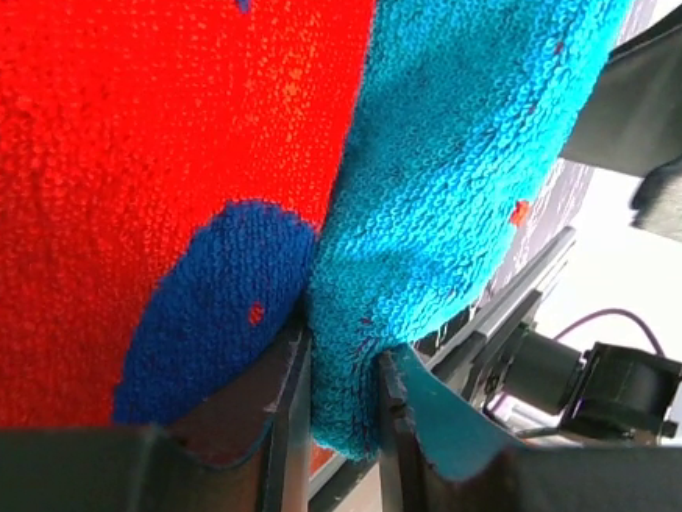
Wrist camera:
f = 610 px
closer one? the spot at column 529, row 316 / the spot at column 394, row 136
The spot at column 394, row 136 is closest.
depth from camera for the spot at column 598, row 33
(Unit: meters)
Somewhere near 0.105 meters.
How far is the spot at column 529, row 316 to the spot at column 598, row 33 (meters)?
Around 0.477 meters, point to point.
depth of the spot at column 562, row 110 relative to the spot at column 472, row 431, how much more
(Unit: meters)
Looks like 0.031 meters.
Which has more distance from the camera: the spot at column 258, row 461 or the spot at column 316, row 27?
That would be the spot at column 316, row 27.
